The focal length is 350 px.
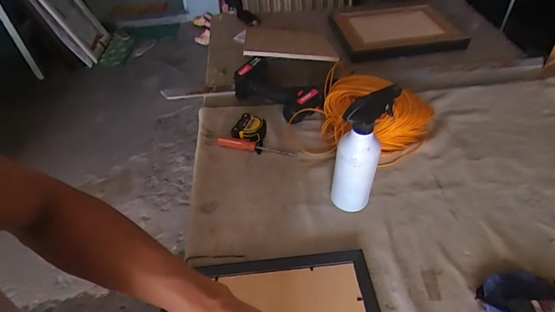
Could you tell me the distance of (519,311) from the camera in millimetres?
481

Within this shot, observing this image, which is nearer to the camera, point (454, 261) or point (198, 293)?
point (198, 293)

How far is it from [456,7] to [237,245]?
1.048 metres

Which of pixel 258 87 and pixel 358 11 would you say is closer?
pixel 258 87

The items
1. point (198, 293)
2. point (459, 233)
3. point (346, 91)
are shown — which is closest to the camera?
point (198, 293)

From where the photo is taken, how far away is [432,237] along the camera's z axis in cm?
59.4

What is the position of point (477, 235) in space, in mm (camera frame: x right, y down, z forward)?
(336, 134, 589)

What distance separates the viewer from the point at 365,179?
22.39 inches

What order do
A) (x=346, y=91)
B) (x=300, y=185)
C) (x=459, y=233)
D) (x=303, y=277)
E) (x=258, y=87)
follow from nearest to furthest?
1. (x=303, y=277)
2. (x=459, y=233)
3. (x=300, y=185)
4. (x=346, y=91)
5. (x=258, y=87)

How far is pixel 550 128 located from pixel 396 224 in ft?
1.528

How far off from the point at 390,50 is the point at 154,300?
87.8cm

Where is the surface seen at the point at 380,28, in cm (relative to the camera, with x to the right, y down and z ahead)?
(33.7, -41.5, 114.5)

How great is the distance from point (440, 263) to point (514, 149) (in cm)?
34.1

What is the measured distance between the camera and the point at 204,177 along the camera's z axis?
728mm

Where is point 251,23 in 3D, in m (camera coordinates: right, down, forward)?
(-0.086, -0.446, 1.177)

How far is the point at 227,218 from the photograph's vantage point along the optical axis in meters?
0.650

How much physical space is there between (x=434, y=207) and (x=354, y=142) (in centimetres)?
23.6

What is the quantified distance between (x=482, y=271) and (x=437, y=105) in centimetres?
42.8

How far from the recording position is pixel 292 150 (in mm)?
769

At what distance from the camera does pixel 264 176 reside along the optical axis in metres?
0.711

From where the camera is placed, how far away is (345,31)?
3.715 feet

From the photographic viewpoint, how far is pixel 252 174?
71.8cm

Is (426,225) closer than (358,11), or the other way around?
(426,225)
